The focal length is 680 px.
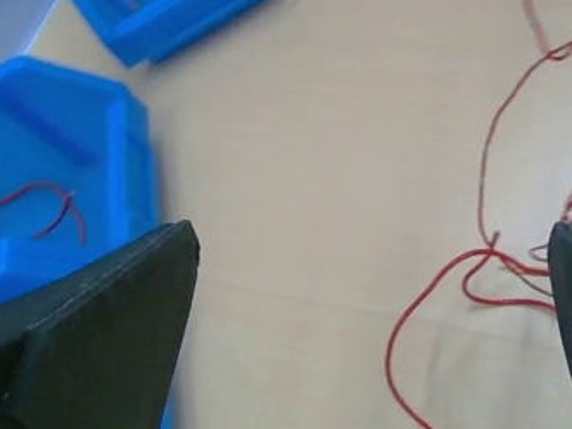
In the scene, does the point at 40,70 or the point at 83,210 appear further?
the point at 83,210

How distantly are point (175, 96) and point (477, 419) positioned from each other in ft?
1.132

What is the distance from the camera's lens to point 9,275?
0.386 metres

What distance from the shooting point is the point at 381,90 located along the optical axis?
47.2 cm

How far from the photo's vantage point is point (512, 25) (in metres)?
0.448

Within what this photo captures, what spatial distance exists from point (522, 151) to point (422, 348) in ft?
0.445

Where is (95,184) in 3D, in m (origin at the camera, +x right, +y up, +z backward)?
(-0.142, 0.024, -0.543)

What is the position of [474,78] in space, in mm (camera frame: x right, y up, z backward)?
(127, 92, -442)

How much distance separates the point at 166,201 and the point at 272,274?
11.2cm

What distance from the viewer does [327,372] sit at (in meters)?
0.398

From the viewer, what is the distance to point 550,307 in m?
0.356

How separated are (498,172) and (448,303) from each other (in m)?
0.089

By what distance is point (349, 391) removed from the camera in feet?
1.269

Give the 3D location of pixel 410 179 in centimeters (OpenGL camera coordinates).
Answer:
(8.0, 2.3, -43.0)

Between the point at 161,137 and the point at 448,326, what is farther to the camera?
the point at 161,137

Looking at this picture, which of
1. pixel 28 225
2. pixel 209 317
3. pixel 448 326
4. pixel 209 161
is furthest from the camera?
pixel 28 225

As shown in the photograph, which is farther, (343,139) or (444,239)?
(343,139)

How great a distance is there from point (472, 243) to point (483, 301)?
3.7 centimetres

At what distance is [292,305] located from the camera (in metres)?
0.427

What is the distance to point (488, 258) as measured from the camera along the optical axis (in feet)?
1.259

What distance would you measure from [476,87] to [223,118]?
194mm

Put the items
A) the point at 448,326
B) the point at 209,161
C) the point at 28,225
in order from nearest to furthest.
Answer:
the point at 448,326
the point at 209,161
the point at 28,225

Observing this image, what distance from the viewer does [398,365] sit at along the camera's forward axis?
0.381 m
